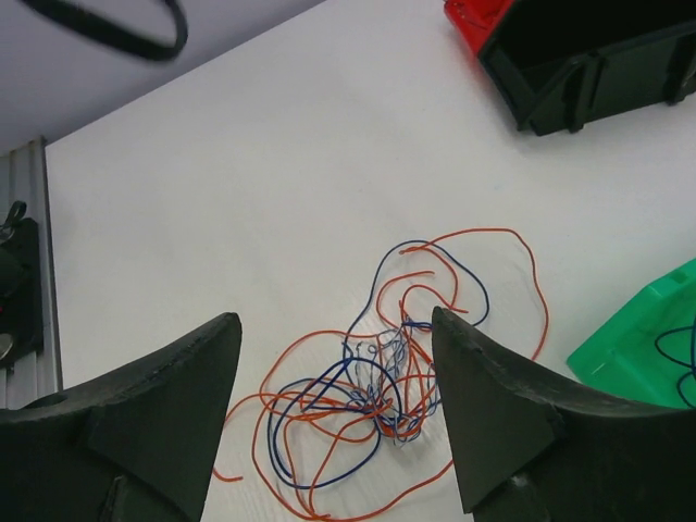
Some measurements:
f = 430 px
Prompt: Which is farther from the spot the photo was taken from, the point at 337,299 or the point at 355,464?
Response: the point at 337,299

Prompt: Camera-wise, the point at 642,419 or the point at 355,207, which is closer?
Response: the point at 642,419

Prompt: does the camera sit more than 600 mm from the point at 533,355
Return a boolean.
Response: false

